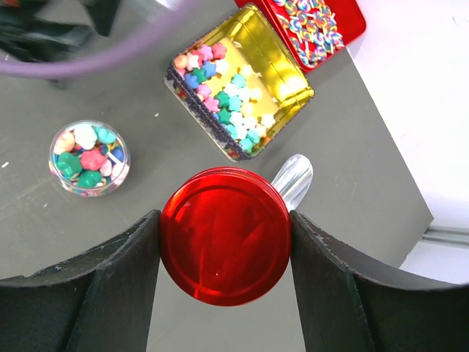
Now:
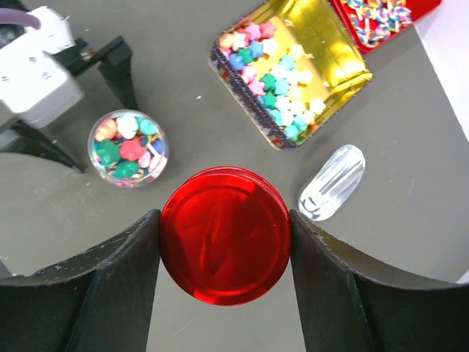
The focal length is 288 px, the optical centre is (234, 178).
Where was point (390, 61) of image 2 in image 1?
[329, 79]
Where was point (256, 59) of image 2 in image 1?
[209, 78]
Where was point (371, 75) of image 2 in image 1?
[312, 91]
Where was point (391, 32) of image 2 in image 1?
[327, 54]
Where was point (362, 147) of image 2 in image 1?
[309, 156]
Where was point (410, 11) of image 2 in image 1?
[341, 36]
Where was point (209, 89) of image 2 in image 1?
[167, 107]
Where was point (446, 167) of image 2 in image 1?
[381, 170]
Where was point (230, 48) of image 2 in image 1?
[185, 68]
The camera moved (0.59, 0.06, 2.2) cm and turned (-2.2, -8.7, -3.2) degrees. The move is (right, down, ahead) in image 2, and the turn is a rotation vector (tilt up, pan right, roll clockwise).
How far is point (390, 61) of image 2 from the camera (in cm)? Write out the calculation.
Match in image 1: (329, 79)
Lens distortion: small
Corrected for the turn = (329, 79) rotated by (2.2, 8.7, 3.2) degrees = (389, 66)
Disparity in y = 66 − 61 = 5 px, too small to triangulate
Depth by eye ≈ 48.3 cm
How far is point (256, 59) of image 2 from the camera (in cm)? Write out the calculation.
Match in image 1: (209, 78)
Lens distortion: small
Corrected for the turn = (209, 78) rotated by (2.2, 8.7, 3.2) degrees = (259, 65)
Disparity in y = 65 − 59 = 6 px, too small to triangulate
Depth by eye ≈ 40.3 cm
